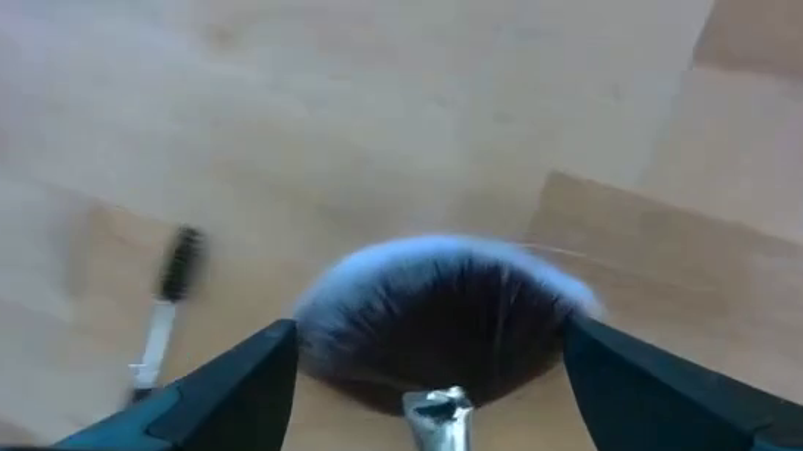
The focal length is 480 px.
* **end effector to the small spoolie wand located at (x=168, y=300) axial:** 3 centimetres
